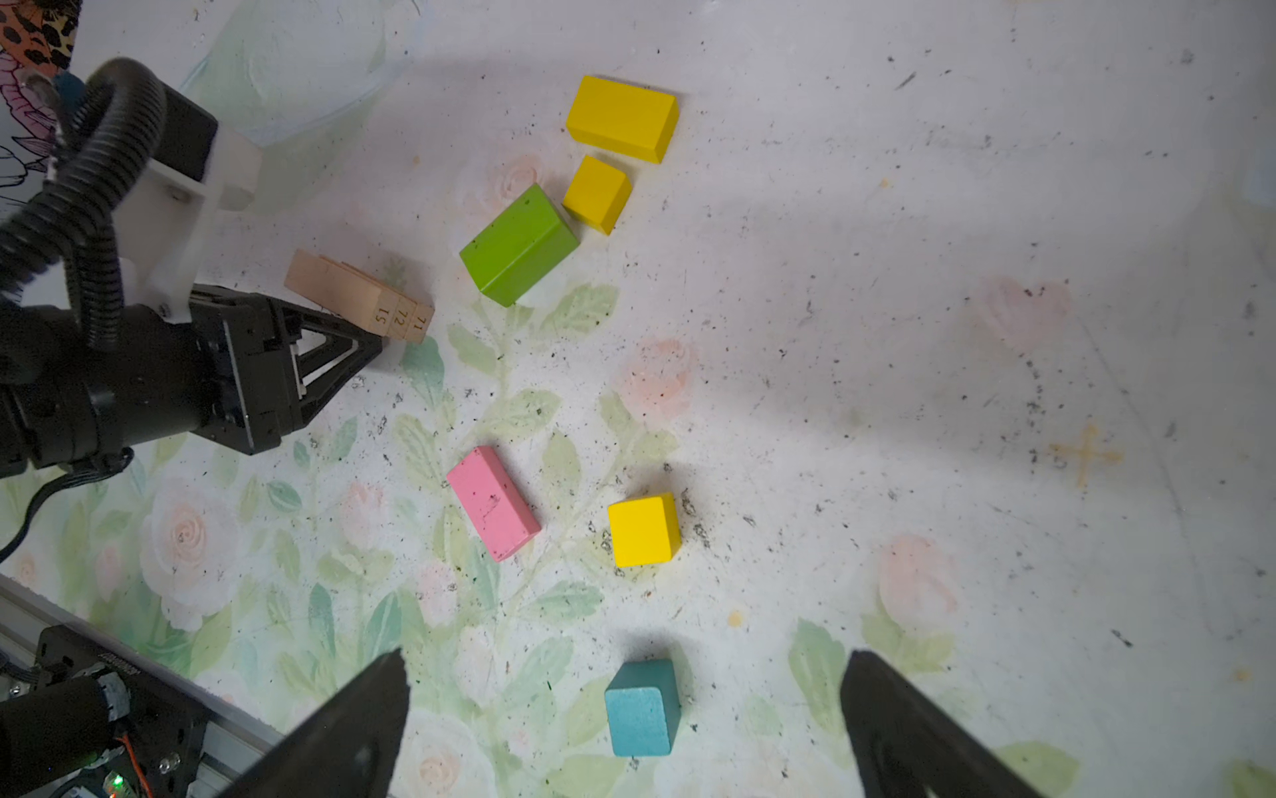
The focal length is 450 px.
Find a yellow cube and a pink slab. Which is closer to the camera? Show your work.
Yellow cube: at (644, 536), depth: about 22.2 cm
Pink slab: at (489, 497), depth: about 26.5 cm
Compare the depths: 22.2 < 26.5
Answer: yellow cube
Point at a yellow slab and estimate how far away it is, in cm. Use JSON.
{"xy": [622, 118], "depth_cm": 25.5}
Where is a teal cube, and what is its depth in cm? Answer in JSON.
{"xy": [644, 713], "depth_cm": 21.6}
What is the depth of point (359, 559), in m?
0.307
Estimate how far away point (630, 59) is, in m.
0.273
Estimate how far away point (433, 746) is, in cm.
28.3
